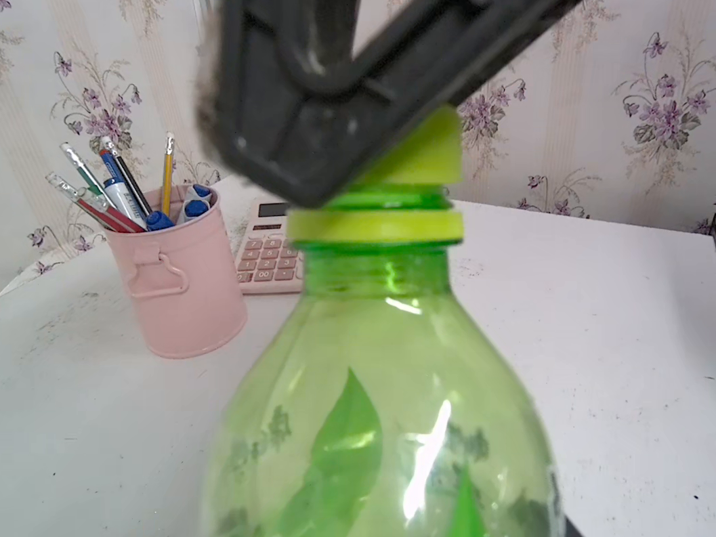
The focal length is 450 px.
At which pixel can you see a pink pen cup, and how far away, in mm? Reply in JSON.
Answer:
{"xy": [183, 277], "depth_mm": 375}

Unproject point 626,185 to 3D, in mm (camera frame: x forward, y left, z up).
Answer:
(589, -365, 105)

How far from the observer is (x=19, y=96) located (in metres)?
0.553

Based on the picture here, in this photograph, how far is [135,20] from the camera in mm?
656

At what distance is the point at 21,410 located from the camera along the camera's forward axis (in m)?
0.378

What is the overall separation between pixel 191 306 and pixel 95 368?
0.334ft

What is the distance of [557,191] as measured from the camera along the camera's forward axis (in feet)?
2.088

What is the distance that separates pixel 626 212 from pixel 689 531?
17.85 inches

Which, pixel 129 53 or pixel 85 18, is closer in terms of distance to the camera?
pixel 85 18

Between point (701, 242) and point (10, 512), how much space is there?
666mm

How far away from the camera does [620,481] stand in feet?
0.906

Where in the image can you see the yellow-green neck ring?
(376,225)

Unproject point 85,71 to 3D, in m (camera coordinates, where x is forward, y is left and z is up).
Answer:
(0.611, 0.342, 0.234)

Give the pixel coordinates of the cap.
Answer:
(427,149)

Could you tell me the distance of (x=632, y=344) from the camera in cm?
37.3

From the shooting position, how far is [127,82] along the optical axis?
661 mm

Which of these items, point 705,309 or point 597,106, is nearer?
point 705,309

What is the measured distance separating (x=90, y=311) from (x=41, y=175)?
0.688ft

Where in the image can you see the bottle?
(387, 466)

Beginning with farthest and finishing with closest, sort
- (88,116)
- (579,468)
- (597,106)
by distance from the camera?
(88,116)
(597,106)
(579,468)

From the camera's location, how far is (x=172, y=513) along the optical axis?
29.2cm
